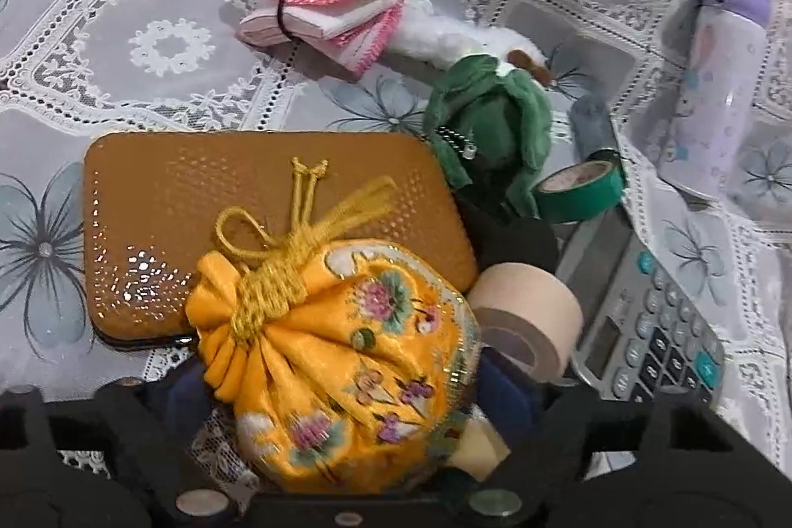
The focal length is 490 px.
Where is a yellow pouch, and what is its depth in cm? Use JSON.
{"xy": [340, 354], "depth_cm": 12.6}
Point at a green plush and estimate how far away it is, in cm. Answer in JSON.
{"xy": [504, 113], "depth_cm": 20.9}
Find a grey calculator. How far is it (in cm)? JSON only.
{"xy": [644, 339], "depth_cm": 22.0}
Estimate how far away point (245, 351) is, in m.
0.129
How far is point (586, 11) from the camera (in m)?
0.301
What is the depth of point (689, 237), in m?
0.304
